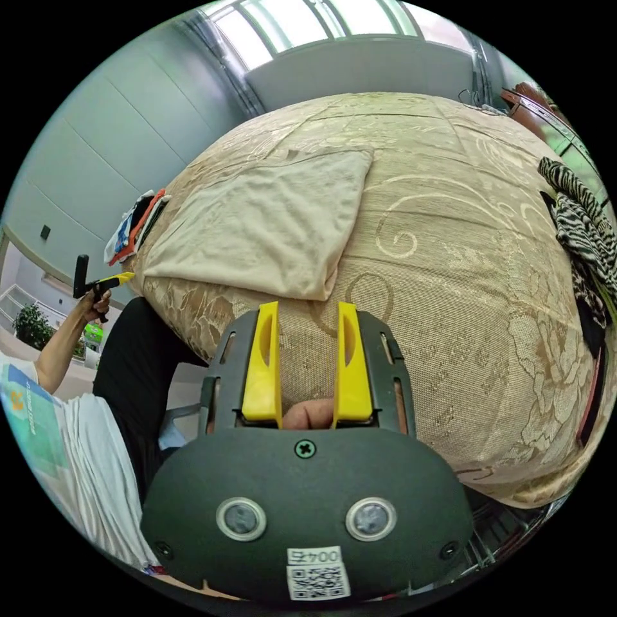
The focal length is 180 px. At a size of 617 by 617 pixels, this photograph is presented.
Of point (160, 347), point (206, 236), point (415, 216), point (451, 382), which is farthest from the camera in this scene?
point (160, 347)

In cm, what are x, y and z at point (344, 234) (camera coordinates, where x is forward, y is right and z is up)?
(22.1, 4.6, 10.3)

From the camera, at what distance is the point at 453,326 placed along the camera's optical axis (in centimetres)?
15.5

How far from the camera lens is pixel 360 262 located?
0.738 ft

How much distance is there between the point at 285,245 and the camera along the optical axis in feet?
0.837

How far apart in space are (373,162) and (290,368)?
436mm

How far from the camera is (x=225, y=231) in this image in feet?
1.114

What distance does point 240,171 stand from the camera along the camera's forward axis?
0.451 m

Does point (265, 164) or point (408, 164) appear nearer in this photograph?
point (408, 164)

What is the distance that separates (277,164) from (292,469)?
58.7cm

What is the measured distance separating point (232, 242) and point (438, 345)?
0.366m

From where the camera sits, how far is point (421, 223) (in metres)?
0.217

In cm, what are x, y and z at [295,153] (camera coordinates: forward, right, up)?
(39.7, -4.1, 46.2)

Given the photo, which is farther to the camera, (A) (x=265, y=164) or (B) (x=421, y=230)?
(A) (x=265, y=164)

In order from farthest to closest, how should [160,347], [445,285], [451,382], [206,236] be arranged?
[160,347], [206,236], [445,285], [451,382]

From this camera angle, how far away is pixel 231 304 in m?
0.262

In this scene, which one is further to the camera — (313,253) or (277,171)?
(277,171)

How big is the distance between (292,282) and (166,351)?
1.808 ft

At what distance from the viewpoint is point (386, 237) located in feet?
0.754

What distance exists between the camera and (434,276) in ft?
0.609

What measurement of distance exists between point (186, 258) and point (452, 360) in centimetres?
52.1

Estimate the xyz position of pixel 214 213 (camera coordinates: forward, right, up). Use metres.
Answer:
(0.394, -0.255, 0.264)
